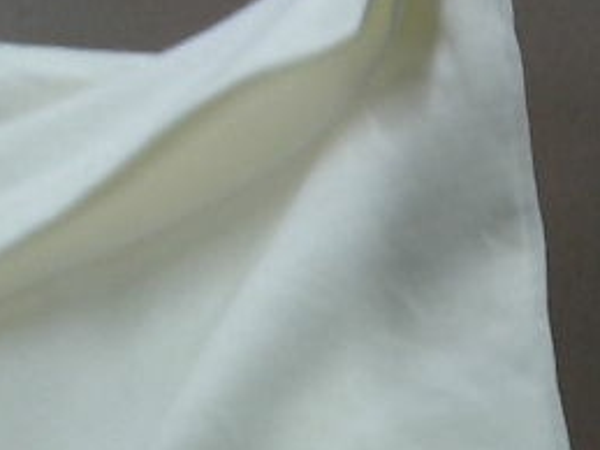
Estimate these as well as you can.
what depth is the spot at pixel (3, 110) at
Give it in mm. 263 millimetres
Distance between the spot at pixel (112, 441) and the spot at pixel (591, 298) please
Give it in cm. 10.0 centimetres
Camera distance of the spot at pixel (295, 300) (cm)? 20.5 centimetres
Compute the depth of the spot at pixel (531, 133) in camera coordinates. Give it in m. 0.204 metres
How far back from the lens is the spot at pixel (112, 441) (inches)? 8.7 inches
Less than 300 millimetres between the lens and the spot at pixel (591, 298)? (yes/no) Yes
